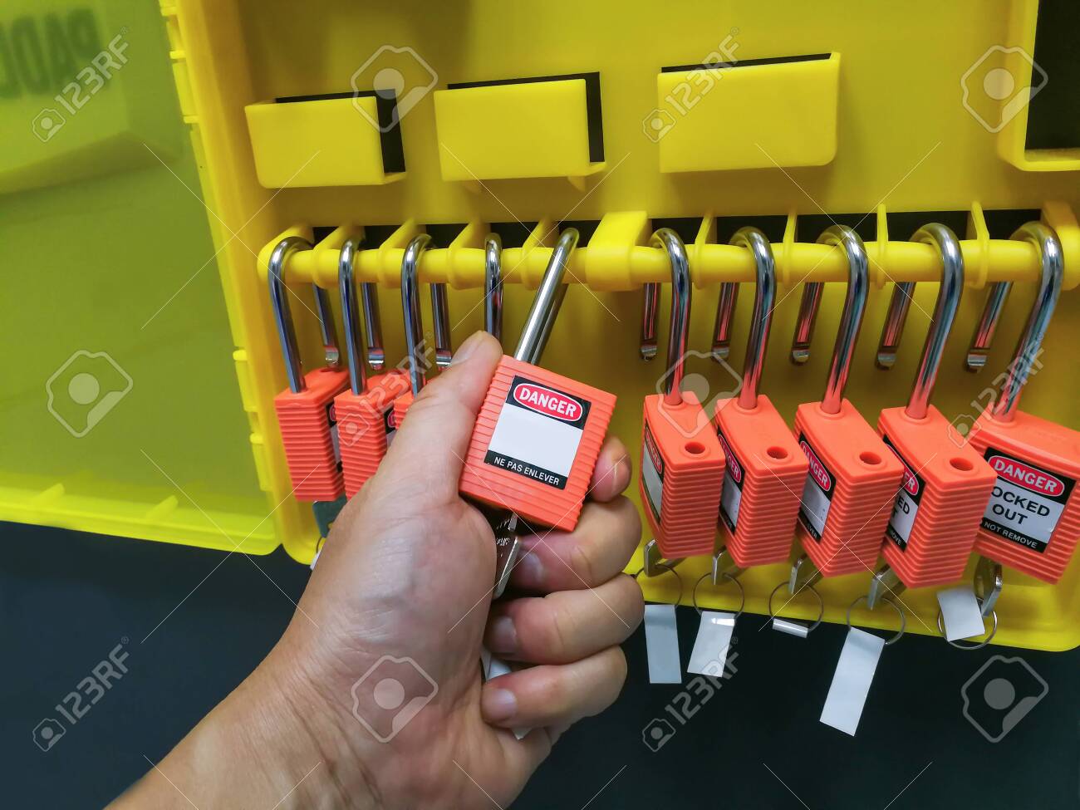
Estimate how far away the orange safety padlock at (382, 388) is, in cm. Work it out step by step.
Edges: (357, 242), (347, 497)
Actual span ≈ 10.4 cm
Span in the image = √((357 − 347)² + (497 − 242)²) = 255 px
Focal length ≈ 840 px
Distance from the camera = focal length × actual span ÷ span in the image = 840 × 10.4 ÷ 255 = 34.3 cm
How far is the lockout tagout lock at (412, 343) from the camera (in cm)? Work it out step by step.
Edges: (415, 236), (403, 420)
Actual span ≈ 7.3 cm
Span in the image = √((415 − 403)² + (420 − 236)²) = 184 px
Distance from the camera = focal length × actual span ÷ span in the image = 840 × 7.3 ÷ 184 = 33.3 cm
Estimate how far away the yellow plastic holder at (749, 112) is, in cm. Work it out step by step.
Edges: (659, 118), (838, 109)
Actual span ≈ 6.0 cm
Span in the image = √((838 − 659)² + (118 − 109)²) = 179 px
Distance from the camera = focal length × actual span ÷ span in the image = 840 × 6.0 ÷ 179 = 28.2 cm
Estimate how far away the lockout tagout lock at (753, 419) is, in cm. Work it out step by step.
Edges: (751, 228), (766, 565)
Actual span ≈ 11.6 cm
Span in the image = √((766 − 751)² + (565 − 228)²) = 337 px
Distance from the camera = focal length × actual span ÷ span in the image = 840 × 11.6 ÷ 337 = 28.9 cm
